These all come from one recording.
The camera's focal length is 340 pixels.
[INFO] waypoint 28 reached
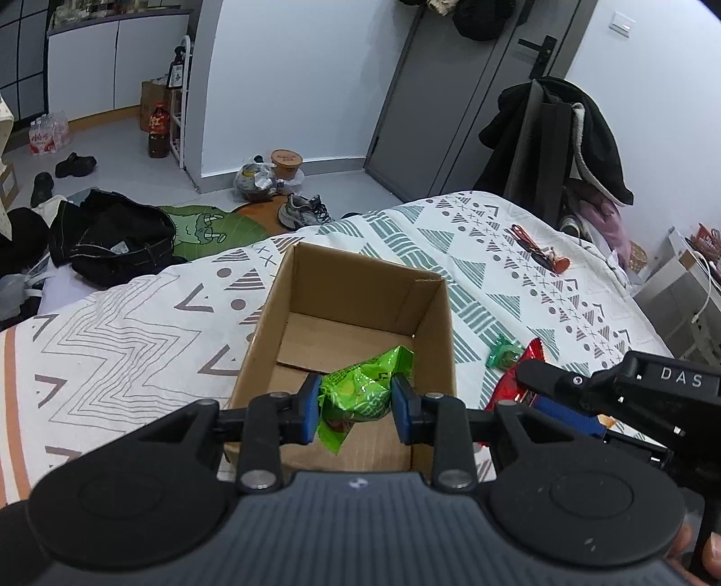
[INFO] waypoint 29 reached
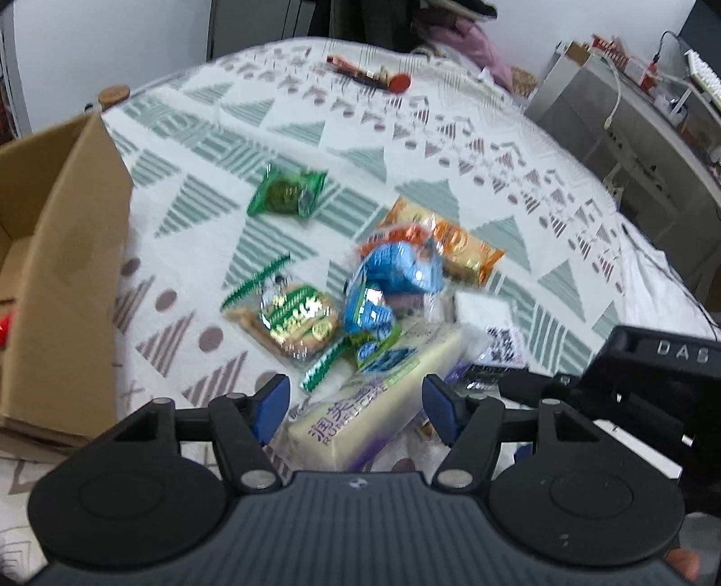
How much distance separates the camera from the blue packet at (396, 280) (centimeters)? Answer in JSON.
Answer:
{"value_cm": 19.6}
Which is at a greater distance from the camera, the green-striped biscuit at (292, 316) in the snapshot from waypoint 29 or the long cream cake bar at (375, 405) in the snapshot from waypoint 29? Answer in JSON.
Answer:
{"value": "green-striped biscuit"}
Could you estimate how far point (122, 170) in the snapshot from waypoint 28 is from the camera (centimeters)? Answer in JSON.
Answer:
{"value_cm": 121.9}
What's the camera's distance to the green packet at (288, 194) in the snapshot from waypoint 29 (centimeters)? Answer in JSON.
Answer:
{"value_cm": 25.6}
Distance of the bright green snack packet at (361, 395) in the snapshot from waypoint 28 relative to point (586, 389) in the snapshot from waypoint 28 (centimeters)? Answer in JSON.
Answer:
{"value_cm": 10.6}
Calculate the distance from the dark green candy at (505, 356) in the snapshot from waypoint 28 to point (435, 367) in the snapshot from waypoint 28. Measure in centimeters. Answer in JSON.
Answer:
{"value_cm": 16.1}
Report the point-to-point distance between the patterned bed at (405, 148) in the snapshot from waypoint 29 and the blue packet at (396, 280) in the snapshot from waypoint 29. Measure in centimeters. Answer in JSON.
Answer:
{"value_cm": 24.1}
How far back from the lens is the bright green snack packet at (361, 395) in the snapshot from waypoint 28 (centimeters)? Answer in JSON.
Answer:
{"value_cm": 13.5}
